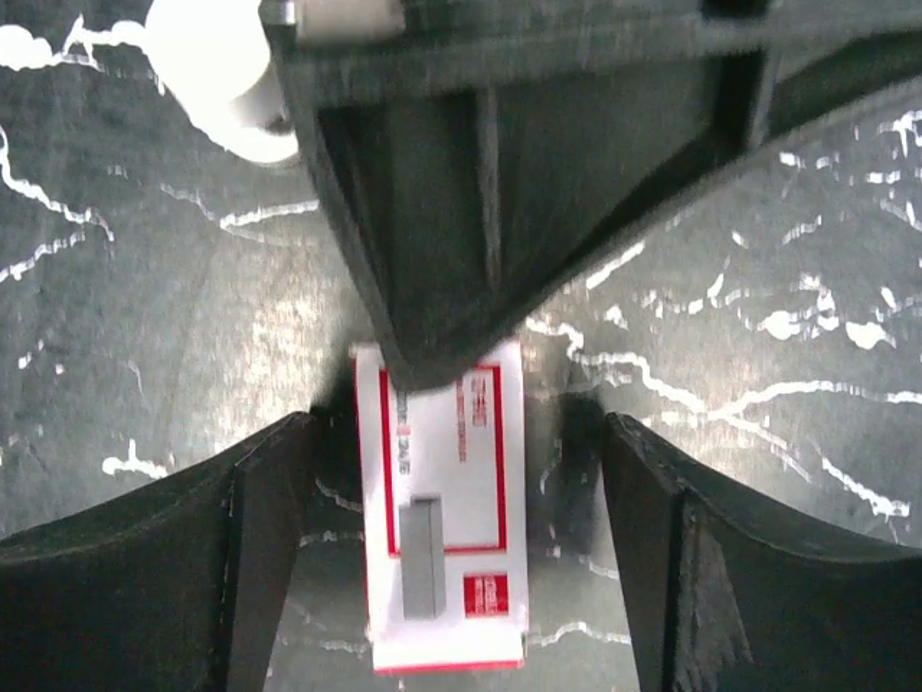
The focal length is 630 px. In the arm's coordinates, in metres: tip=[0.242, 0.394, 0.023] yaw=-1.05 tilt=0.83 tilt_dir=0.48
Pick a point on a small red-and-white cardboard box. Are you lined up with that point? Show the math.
Small red-and-white cardboard box: pixel (441, 505)
Where the gripper would land if lowered straight down: (455, 426)
Error right in the image ≈ -0.004 m
Error up in the image ≈ -0.019 m
Image right, in the arm's axes = (cos(yaw), sin(yaw)) = (cos(-1.05), sin(-1.05)) = (0.498, -0.867)
Image up, in the arm's axes = (-sin(yaw), cos(yaw)) = (0.867, 0.498)
Move = error right × image right + error up × image up = -0.004 × (0.498, -0.867) + (-0.019) × (0.867, 0.498) = (-0.018, -0.006) m
Goal = tip + move = (0.242, 0.394) + (-0.018, -0.006) = (0.224, 0.388) m
Distance to move = √((-0.018)² + (-0.006)²) = 0.019 m
Lined up (within 0.02 m)? 0.019 < 0.02, so yes
